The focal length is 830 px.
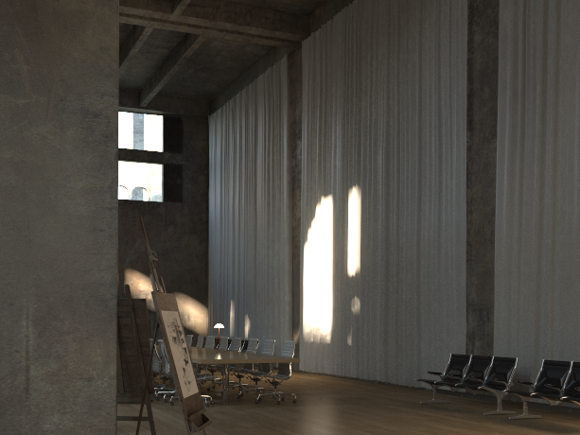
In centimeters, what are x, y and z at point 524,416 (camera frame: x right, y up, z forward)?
(325, -274, 1113)

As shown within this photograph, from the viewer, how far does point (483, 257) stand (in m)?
14.5

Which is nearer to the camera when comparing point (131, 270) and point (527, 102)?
point (527, 102)

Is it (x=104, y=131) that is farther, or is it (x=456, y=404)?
(x=456, y=404)

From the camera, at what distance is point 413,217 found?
54.3 feet

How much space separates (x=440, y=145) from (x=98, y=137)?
34.9 feet

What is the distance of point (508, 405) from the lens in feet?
43.0

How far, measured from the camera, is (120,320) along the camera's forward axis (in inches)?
315

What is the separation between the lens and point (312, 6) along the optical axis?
72.2 feet

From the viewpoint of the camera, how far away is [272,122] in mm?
24381

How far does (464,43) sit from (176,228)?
17.1m

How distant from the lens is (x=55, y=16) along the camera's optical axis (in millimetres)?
6034

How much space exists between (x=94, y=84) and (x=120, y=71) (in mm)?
20570

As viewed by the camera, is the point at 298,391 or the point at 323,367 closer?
the point at 298,391

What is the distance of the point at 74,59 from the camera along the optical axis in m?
6.04

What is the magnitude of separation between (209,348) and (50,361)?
12.2 meters

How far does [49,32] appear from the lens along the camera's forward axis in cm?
601

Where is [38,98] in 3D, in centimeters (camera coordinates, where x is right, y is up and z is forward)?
(-171, 79, 592)

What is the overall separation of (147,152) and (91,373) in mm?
25054

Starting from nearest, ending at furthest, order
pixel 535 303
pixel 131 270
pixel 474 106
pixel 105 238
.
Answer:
pixel 105 238 < pixel 535 303 < pixel 474 106 < pixel 131 270

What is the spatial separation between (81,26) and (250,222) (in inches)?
781

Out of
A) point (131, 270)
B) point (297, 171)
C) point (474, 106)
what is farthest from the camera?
point (131, 270)

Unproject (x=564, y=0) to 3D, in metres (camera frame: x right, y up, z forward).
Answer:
(4.11, 3.22, 12.77)
